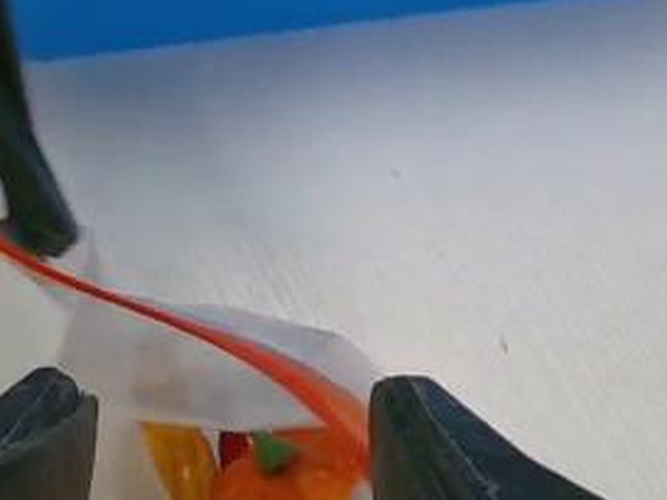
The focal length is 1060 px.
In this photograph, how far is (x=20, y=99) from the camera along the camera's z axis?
0.762 feet

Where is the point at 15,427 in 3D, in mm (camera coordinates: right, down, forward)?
(-35, 20, 115)

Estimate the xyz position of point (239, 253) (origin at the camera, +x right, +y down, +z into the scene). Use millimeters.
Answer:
(-41, 2, 456)

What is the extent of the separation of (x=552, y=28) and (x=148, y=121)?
0.20 m

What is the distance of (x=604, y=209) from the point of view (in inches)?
18.67

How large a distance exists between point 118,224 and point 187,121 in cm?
6.0

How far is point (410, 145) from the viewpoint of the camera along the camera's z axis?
48.4cm

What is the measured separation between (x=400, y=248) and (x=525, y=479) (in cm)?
36.0

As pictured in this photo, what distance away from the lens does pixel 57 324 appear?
0.44m

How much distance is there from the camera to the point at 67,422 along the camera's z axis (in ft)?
0.43

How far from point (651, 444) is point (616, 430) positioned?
14mm

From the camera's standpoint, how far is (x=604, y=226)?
0.47 metres

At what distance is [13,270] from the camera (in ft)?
1.47

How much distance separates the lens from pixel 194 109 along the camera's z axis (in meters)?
0.49

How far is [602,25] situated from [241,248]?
20.8 cm

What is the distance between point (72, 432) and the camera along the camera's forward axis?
0.14m

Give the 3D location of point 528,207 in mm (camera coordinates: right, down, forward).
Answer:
(84, -19, 472)
